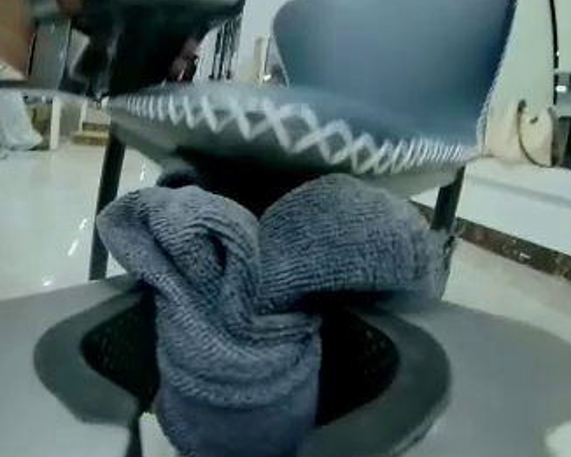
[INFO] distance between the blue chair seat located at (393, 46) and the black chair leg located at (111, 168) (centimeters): 48
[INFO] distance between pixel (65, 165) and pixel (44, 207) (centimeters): 66
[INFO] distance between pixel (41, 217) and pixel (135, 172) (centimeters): 82
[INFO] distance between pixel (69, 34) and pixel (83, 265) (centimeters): 67
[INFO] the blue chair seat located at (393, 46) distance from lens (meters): 0.36
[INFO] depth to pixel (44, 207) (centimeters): 77
